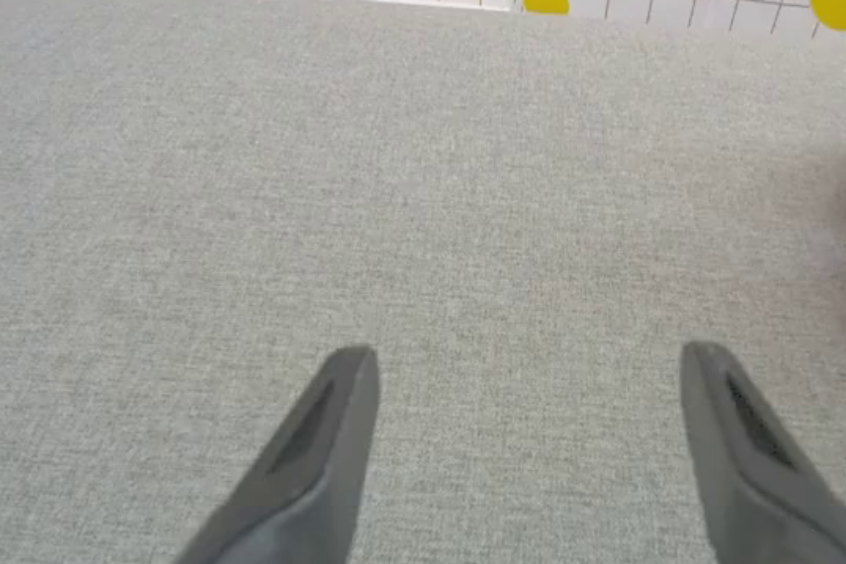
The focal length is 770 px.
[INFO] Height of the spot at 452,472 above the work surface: 0.0cm
